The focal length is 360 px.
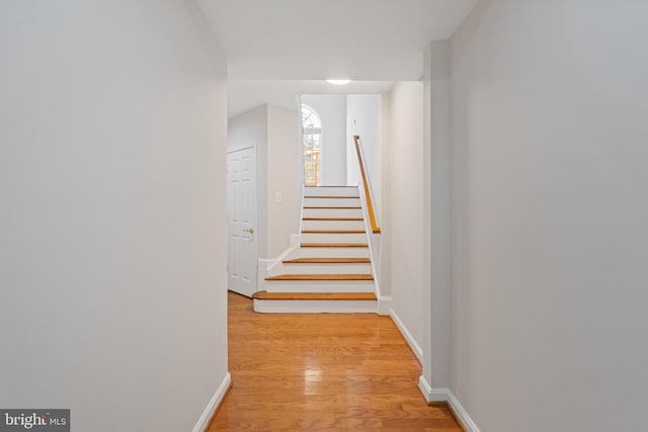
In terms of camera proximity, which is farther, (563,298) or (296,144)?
(296,144)

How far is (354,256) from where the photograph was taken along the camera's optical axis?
191 inches

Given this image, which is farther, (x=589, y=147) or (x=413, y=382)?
(x=413, y=382)

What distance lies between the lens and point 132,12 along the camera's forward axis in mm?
1188

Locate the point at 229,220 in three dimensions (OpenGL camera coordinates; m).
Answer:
(-1.39, -0.06, -5.30)

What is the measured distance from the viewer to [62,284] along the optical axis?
0.87 m

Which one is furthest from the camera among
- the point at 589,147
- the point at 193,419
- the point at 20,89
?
the point at 193,419

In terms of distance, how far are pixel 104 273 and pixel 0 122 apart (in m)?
0.47

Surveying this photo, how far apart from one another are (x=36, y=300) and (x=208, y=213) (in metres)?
1.22

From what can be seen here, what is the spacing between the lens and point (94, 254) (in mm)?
991

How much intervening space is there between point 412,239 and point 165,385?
220 cm

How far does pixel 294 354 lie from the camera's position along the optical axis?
2906mm

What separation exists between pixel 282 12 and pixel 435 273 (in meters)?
1.69

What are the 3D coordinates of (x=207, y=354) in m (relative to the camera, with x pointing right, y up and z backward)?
(-0.64, -0.76, -1.99)

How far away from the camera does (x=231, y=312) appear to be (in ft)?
13.6

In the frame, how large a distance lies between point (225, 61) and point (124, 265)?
1.70 metres

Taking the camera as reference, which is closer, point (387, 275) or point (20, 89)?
point (20, 89)

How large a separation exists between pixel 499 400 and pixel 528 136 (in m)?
1.12

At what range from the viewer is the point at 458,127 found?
2.08 metres

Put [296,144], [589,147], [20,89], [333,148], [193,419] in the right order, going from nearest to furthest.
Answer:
[20,89] < [589,147] < [193,419] < [296,144] < [333,148]

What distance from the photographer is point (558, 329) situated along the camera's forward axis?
3.87ft

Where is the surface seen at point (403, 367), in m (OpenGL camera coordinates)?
(0.59, -1.13, -2.68)

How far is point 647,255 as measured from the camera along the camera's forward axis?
87 cm
